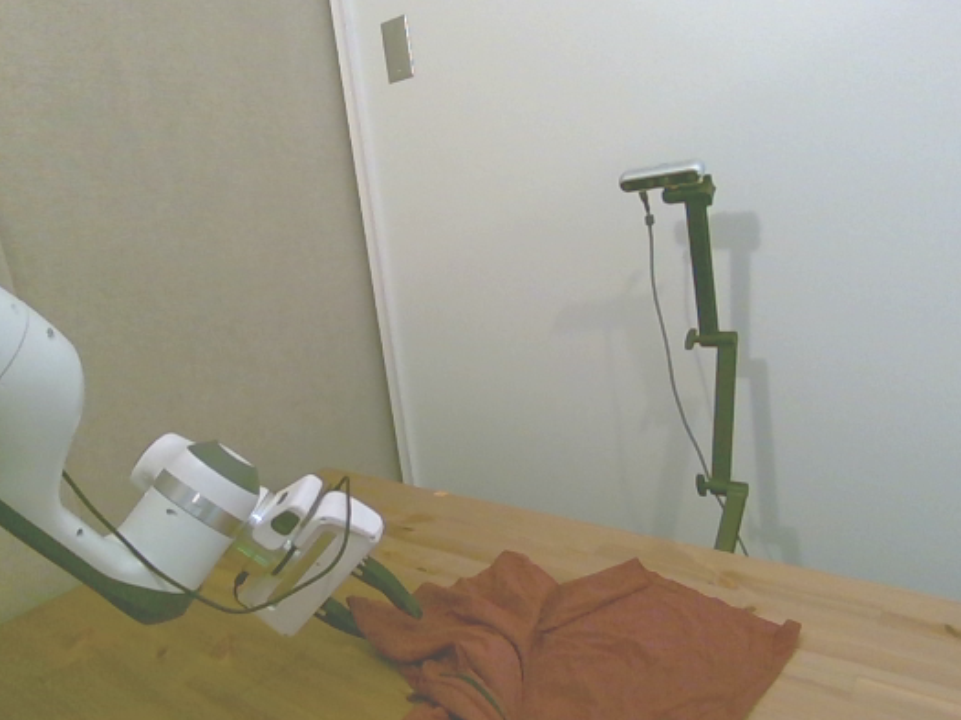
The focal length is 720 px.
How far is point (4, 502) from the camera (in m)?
0.544
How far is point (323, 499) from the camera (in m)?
0.781
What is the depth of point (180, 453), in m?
0.701
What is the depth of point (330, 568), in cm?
79.9
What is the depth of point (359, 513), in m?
0.781
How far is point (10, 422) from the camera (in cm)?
50.9
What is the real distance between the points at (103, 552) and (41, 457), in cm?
12.4
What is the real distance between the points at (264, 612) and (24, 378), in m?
0.440
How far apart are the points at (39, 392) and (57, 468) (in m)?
0.073
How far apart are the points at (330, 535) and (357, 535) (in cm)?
3.1
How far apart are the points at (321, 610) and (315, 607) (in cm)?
0.8
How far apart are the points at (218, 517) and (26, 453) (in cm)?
19.5
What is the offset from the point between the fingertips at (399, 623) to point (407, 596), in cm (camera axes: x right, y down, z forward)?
0.9, -3.8, -1.9
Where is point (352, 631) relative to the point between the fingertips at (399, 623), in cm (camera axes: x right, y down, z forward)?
-5.6, 0.9, 0.0
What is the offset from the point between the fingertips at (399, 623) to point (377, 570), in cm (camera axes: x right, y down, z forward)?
-2.3, -7.0, -3.1
